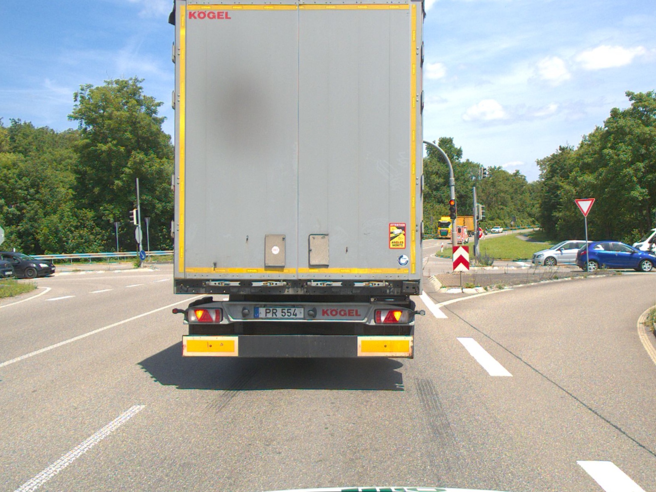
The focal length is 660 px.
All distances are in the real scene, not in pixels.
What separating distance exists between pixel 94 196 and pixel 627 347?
173 ft

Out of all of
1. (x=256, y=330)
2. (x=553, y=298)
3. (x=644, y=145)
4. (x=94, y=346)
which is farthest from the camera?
(x=644, y=145)

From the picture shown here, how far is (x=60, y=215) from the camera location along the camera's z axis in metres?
55.3

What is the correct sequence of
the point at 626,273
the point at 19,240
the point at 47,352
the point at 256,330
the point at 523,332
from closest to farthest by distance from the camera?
1. the point at 256,330
2. the point at 47,352
3. the point at 523,332
4. the point at 626,273
5. the point at 19,240

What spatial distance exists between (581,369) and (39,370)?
6.58 m

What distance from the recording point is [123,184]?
179 ft

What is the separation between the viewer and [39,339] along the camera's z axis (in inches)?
433

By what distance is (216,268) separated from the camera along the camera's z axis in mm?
6809

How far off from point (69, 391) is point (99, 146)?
4945cm

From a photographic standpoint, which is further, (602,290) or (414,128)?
(602,290)

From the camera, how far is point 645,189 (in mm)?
49154

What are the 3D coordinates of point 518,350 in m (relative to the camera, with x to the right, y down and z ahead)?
(2.74, 1.43, 9.39)

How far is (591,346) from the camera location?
9.65 meters

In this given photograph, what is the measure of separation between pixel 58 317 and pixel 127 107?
42826 millimetres

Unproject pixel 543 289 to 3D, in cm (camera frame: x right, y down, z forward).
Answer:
(686, 132, 2076)

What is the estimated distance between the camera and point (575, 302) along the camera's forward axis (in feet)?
54.4

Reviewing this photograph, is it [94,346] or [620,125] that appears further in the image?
[620,125]

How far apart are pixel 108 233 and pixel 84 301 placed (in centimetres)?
3876

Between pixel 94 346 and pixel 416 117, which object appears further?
pixel 94 346

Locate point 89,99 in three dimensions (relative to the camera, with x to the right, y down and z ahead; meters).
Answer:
(-19.37, -11.36, 54.84)

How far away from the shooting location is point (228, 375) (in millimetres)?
7231

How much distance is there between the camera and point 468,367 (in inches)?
317

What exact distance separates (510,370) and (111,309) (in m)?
11.0
